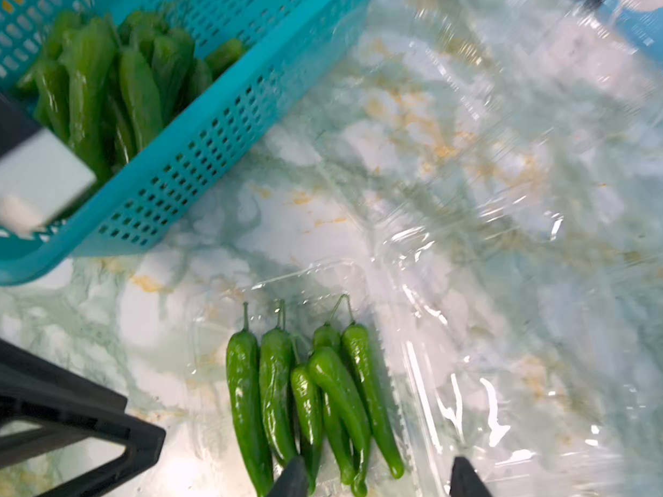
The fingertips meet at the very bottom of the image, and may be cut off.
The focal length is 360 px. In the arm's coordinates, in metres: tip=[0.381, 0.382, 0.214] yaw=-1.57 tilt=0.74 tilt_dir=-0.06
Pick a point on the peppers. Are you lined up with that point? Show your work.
Peppers: at (313, 398)
Going straight down, the gripper lands at: (352, 418)
Gap right in the picture ≈ -0.029 m
Gap up in the picture ≈ 0.012 m
Picture right, in the arm's axes = (cos(yaw), sin(yaw)) = (cos(-1.57), sin(-1.57)) = (0.001, -1.000)
Picture up, in the arm's axes = (-sin(yaw), cos(yaw)) = (1.000, 0.001)
Move = gap right * picture right + gap up * picture up = -0.029 * (0.001, -1.000) + 0.012 * (1.000, 0.001) = (0.012, 0.029) m
New position = tip + move = (0.381, 0.382) + (0.012, 0.029) = (0.393, 0.411) m
Distance to move = sqrt(0.012^2 + 0.029^2) = 0.031 m
Lined up (within 0.02 m)? 0.031 >= 0.02, so no
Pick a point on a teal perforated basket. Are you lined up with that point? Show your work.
Teal perforated basket: at (222, 124)
Going straight down, the gripper lands at: (352, 418)
Gap right in the picture ≈ -0.096 m
Gap up in the picture ≈ 0.182 m
Picture right, in the arm's axes = (cos(yaw), sin(yaw)) = (cos(-1.57), sin(-1.57)) = (0.001, -1.000)
Picture up, in the arm's axes = (-sin(yaw), cos(yaw)) = (1.000, 0.001)
Move = gap right * picture right + gap up * picture up = -0.096 * (0.001, -1.000) + 0.182 * (1.000, 0.001) = (0.182, 0.096) m
New position = tip + move = (0.381, 0.382) + (0.182, 0.096) = (0.563, 0.478) m
Distance to move = sqrt(0.182^2 + 0.096^2) = 0.206 m
Lined up (within 0.02 m)? 0.206 >= 0.02, so no
